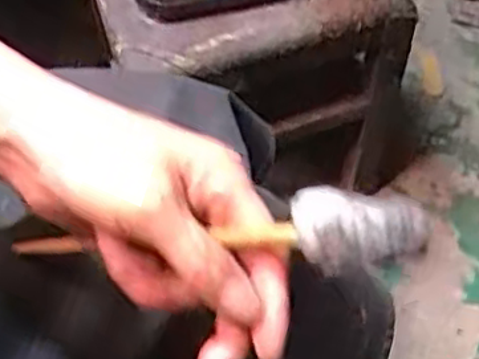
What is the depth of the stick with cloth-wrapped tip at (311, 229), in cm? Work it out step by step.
Edges: (15, 242), (428, 242)
Physical span ~ 17.7 cm
Span in pixels = 428 - 15 = 413 px
Focal length ~ 830 px
Distance from the camera = focal length * physical span / span in pixels = 830 * 17.7 / 413 = 35.6 cm
